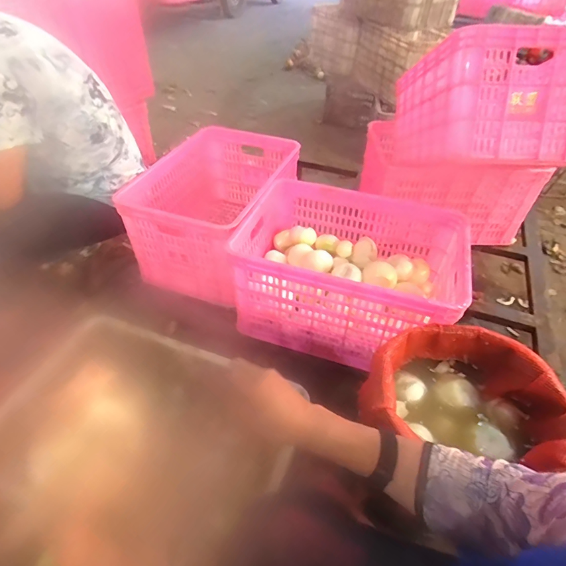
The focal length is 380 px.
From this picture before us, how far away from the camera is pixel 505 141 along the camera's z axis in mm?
939

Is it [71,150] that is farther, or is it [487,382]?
[71,150]

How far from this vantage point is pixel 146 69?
1.61 meters

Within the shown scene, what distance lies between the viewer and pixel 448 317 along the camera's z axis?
0.74 meters

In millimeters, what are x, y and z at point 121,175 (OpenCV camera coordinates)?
(-423, -281, 989)

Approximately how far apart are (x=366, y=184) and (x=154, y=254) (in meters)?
0.72

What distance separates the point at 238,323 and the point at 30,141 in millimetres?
630

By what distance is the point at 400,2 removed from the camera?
1.56 meters

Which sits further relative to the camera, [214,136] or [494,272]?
[494,272]

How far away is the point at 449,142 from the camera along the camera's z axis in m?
0.94

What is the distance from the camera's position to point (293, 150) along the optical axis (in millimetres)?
1163

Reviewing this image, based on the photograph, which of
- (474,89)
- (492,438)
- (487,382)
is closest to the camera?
(492,438)

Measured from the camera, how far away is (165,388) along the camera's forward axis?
0.77 meters

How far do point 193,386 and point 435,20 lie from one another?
1812mm

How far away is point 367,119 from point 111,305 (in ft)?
5.42

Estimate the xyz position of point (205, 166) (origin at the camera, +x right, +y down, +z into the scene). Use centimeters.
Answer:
(-26.9, -40.1, 130.2)

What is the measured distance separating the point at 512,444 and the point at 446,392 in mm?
130

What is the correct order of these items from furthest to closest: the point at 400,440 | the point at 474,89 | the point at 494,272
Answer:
the point at 494,272 > the point at 474,89 > the point at 400,440

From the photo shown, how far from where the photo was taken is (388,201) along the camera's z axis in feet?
3.18

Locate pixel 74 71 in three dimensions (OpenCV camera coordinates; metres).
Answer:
(-0.476, -0.482, 0.862)

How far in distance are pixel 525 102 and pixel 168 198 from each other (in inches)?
39.16

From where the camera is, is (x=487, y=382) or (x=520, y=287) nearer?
(x=487, y=382)

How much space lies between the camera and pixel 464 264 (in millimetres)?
829
